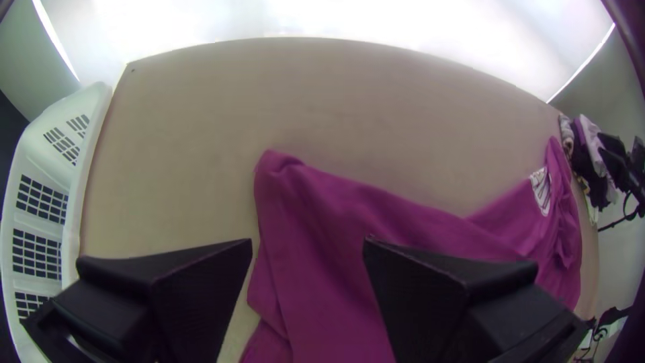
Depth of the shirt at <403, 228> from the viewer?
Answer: It's roughly 18.6 cm from the lens.
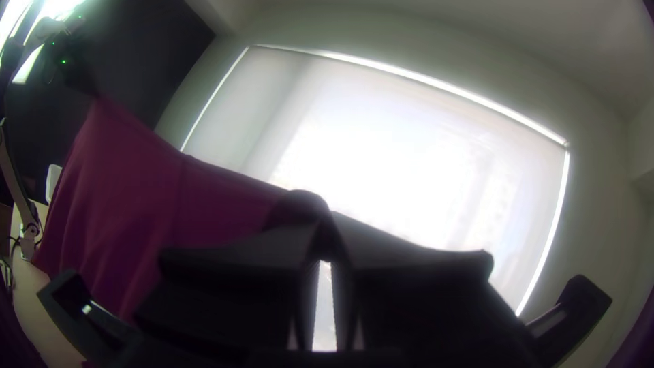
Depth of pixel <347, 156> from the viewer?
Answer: It's roughly 95.2 cm from the lens.
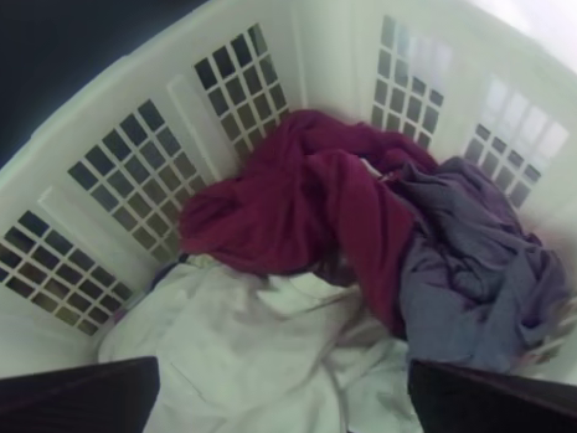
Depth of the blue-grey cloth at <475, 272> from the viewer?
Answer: It's roughly 33.3 cm from the lens.
